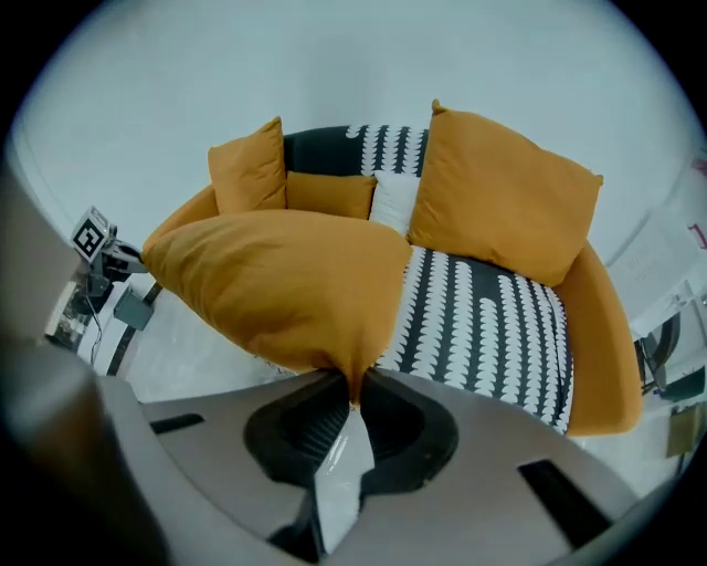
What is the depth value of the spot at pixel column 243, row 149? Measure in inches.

The spot at pixel column 243, row 149 sits about 17.2 inches away.

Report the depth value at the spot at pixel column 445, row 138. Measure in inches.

Approximately 10.5 inches.

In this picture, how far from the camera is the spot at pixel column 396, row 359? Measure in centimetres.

The camera is 29.0 centimetres from the spot at pixel column 396, row 359.

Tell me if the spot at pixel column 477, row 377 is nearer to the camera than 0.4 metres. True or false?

true

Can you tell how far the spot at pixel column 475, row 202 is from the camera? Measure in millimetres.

I'd estimate 303 millimetres.

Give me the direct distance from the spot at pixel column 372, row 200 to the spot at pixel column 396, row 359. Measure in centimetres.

46.5 centimetres

